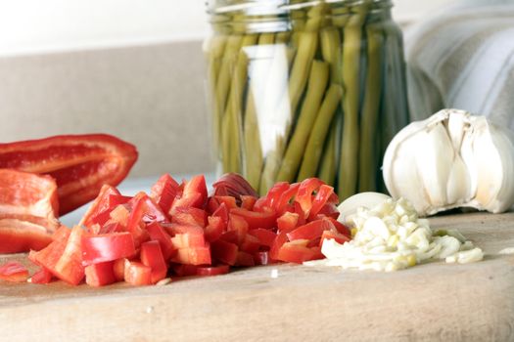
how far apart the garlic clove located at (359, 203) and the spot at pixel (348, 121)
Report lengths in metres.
0.062

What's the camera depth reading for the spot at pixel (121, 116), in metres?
0.920

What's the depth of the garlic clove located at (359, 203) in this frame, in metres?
0.646

